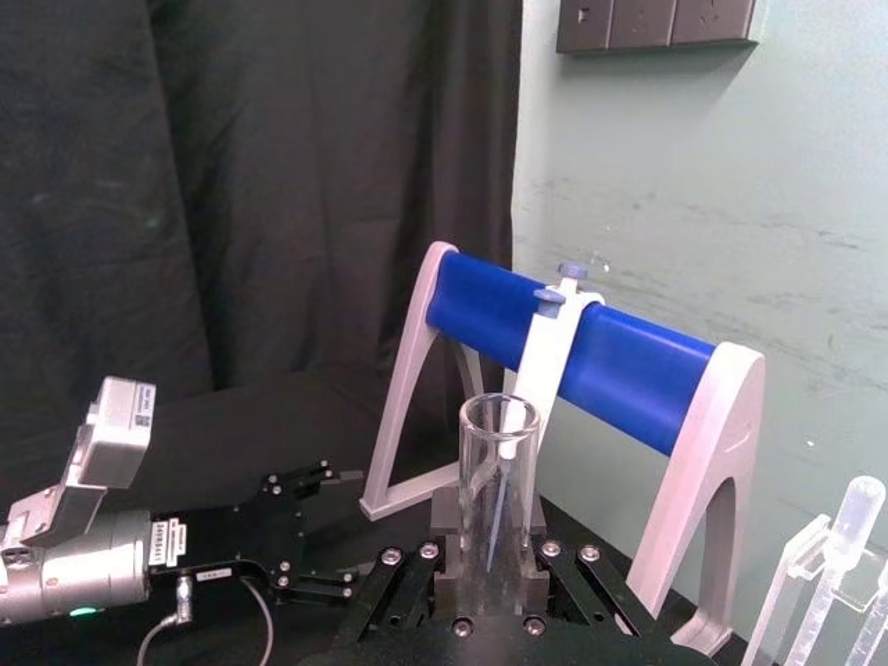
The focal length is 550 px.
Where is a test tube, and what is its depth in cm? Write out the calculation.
Location: (497, 422)
Endpoints: (459, 504), (530, 506)
Apparent size = sqrt((530 - 459)^2 + (506 - 504)^2) = 71 px
Physical size ≈ 1.7 cm
Distance from the camera = focal length * physical size / apparent size = 550 * 1.7 / 71 = 13.2 cm
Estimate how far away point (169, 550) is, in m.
0.345
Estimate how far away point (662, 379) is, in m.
0.323
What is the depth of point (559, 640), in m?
0.097
